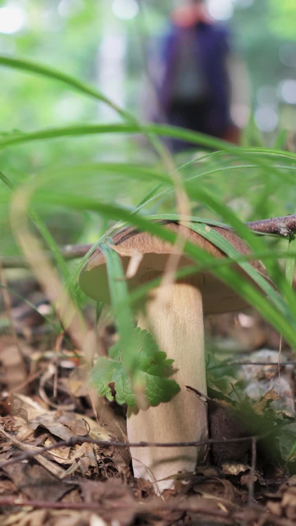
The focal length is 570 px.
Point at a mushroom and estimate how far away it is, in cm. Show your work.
Position in the image: (172, 341)
Endpoints: (170, 221), (172, 486)
Size in pixels = sqrt((172 - 170)^2 + (486 - 221)^2) = 265 px
Actual size: about 13.3 cm
Depth = focal length * actual size / size in pixels = 570 * 13.3 / 265 = 28.6 cm
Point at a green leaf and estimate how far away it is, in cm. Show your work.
Position in the image: (144, 377)
Endpoints: (91, 374), (172, 371)
Size in pixels = sqrt((172 - 91)^2 + (374 - 371)^2) = 81 px
Actual size: about 4.0 cm
Depth = focal length * actual size / size in pixels = 570 * 4.0 / 81 = 28.1 cm
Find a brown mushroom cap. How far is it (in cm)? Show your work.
Position in the image: (158, 265)
Endpoints: (87, 262), (265, 273)
Size in pixels = sqrt((265 - 87)^2 + (273 - 262)^2) = 178 px
Actual size: about 9.2 cm
Depth = focal length * actual size / size in pixels = 570 * 9.2 / 178 = 29.5 cm
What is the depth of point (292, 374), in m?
0.372
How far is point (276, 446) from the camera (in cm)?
29.5
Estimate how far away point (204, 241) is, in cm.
26.7
